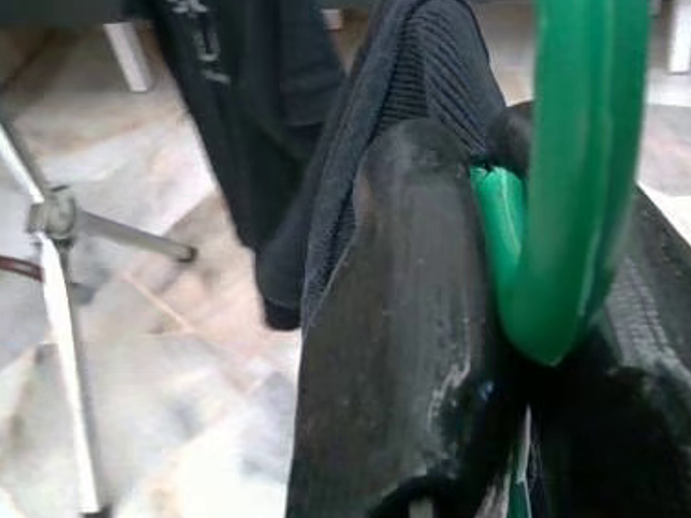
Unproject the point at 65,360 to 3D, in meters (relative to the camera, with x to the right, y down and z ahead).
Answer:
(-0.318, 0.114, 0.884)

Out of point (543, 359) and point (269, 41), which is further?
point (269, 41)

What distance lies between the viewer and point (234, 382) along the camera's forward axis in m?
1.04

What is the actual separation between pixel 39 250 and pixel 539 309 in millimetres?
872

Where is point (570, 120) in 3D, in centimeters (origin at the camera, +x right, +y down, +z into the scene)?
(1.9, -1.2, 6.1)

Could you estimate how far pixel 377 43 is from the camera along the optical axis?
0.421 feet

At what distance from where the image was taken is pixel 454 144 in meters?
0.08

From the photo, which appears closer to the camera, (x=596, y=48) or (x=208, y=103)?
(x=596, y=48)

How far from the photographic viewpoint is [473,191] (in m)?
0.07

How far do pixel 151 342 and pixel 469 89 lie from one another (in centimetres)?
105.5

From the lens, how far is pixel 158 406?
40.77 inches

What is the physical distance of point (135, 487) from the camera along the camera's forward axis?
0.96 m

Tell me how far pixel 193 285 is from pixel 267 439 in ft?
1.03

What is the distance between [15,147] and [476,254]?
85.7cm

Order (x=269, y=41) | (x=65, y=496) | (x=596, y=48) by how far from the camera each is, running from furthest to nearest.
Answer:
1. (x=65, y=496)
2. (x=269, y=41)
3. (x=596, y=48)

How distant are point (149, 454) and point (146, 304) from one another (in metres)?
0.26

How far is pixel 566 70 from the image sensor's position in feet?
0.20

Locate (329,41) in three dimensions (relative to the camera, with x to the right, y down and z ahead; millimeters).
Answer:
(-10, -156, 517)

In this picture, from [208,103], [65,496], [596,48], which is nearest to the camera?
[596,48]

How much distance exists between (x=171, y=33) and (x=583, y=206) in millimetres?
689

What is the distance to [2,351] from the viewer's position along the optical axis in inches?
45.37

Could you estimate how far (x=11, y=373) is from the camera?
1122 millimetres
